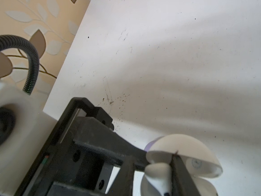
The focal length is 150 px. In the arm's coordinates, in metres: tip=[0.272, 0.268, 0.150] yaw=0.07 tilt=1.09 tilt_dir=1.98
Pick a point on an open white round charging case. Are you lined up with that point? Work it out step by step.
Open white round charging case: at (185, 150)
Going straight down, the gripper lands at: (152, 165)
Gap right in the image ≈ 0.022 m
Gap up in the image ≈ 0.007 m
Image right, in the arm's axes = (cos(yaw), sin(yaw)) = (cos(0.07), sin(0.07)) = (0.998, 0.070)
Image up, in the arm's axes = (-sin(yaw), cos(yaw)) = (-0.070, 0.998)
Move = gap right · image right + gap up · image up = 0.022 · (0.998, 0.070) + 0.007 · (-0.070, 0.998) = (0.021, 0.009) m
Goal = tip + move = (0.272, 0.268) + (0.021, 0.009) = (0.293, 0.277) m
Distance to move = √(0.021² + 0.009²) = 0.023 m
Lined up (within 0.02 m)? 0.023 ≥ 0.02, so no
